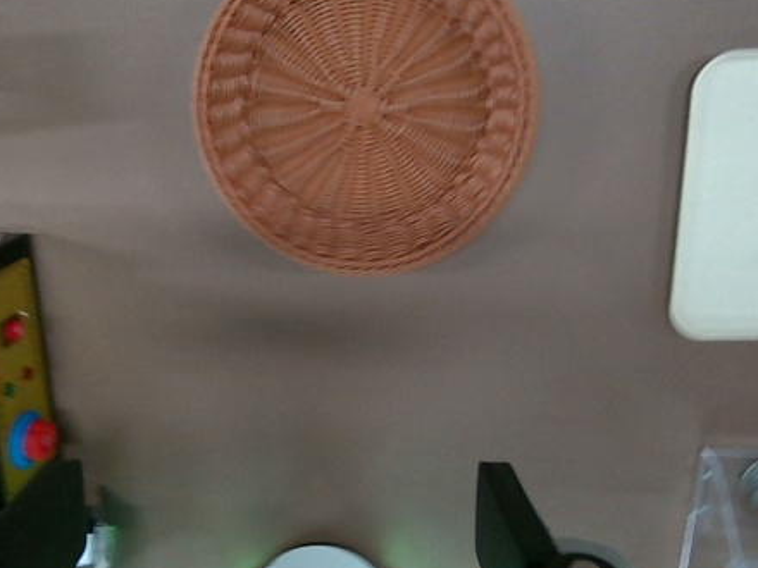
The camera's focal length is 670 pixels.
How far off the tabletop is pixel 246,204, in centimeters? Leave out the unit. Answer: 4.4
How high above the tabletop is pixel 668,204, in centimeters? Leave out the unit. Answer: 0.0
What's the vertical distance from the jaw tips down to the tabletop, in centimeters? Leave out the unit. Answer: 49.3
